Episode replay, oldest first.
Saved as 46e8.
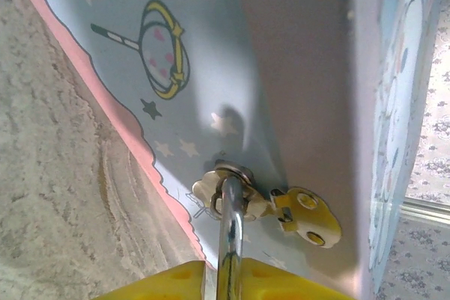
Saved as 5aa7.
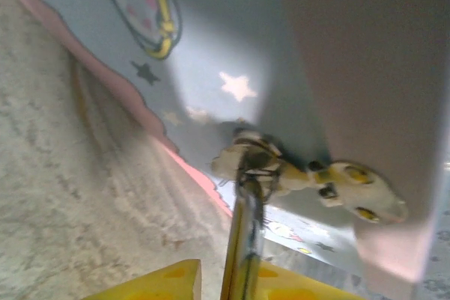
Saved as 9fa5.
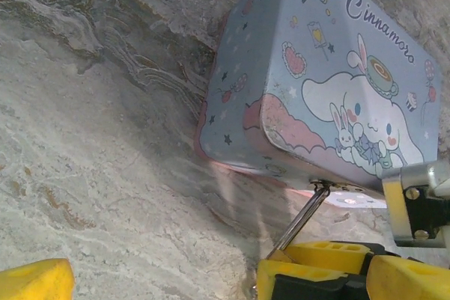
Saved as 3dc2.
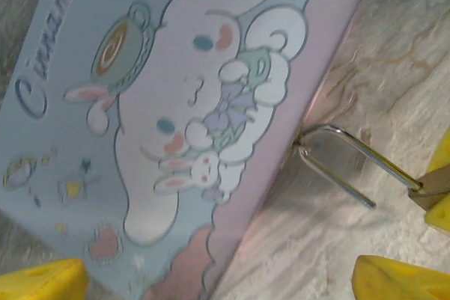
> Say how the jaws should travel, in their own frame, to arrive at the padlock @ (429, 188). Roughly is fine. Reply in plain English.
Your fingertips get to the padlock @ (429, 188) if you move the hand 0.09 m to the right, 0.01 m up and 0.04 m forward.
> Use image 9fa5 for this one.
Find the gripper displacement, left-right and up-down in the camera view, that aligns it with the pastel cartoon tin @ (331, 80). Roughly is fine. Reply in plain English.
Aligning the claw with the pastel cartoon tin @ (331, 80) in the end effector's frame takes 0.06 m to the right and 0.04 m up.
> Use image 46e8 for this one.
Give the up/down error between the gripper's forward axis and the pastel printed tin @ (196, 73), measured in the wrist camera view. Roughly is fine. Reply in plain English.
In the wrist camera image, the vertical offset of the pastel printed tin @ (196, 73) from the gripper's pointing line is 0.06 m up.
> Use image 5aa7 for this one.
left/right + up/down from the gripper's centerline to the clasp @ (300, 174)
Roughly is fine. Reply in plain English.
The end effector points straight at the clasp @ (300, 174) after shifting 0.02 m to the right and 0.04 m up.
